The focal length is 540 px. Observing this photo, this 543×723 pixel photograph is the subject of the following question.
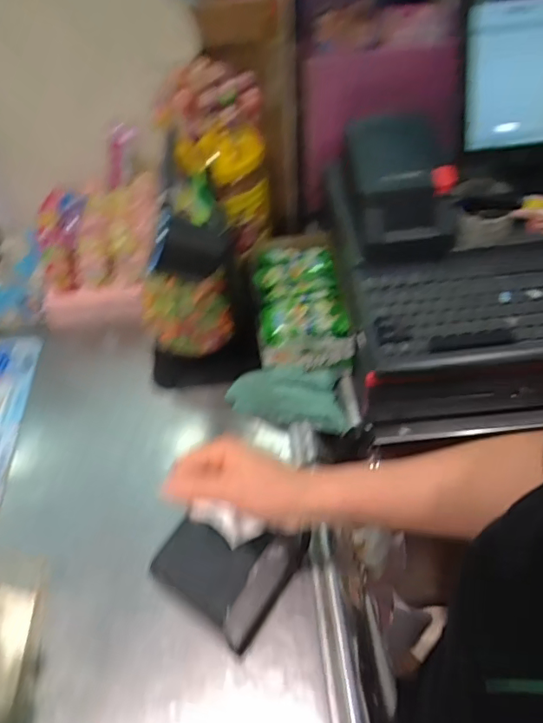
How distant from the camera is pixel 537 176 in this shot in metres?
0.68

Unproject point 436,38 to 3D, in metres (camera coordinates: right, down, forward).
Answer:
(0.272, -0.532, 0.885)

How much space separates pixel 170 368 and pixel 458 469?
47.2cm

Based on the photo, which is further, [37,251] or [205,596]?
[37,251]

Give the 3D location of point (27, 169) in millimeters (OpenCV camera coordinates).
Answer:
(-423, -333, 930)

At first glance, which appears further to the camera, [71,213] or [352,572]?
[71,213]

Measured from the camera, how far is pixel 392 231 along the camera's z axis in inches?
26.72

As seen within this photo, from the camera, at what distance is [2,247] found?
96.5 cm

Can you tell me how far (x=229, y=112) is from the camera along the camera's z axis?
71.3 cm

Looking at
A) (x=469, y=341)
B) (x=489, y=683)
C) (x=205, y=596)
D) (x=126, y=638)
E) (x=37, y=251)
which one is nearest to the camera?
(x=489, y=683)

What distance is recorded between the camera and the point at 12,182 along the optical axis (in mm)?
933

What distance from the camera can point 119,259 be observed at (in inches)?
32.93

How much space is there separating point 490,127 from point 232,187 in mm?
340

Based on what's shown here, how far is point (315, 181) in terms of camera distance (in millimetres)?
1046

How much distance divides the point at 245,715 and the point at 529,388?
1.621ft

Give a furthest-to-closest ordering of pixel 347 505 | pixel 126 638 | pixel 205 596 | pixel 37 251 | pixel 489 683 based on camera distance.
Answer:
pixel 37 251 > pixel 126 638 > pixel 205 596 > pixel 347 505 > pixel 489 683

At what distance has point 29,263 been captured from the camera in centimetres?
84.5

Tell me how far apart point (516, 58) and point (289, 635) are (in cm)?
68.7

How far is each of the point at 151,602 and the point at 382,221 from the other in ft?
1.73

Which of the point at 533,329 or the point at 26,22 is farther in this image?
the point at 26,22

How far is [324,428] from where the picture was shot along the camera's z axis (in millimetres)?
714

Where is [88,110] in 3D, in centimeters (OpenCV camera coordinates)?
(-29.7, -40.6, 86.9)

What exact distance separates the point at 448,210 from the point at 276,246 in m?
0.27
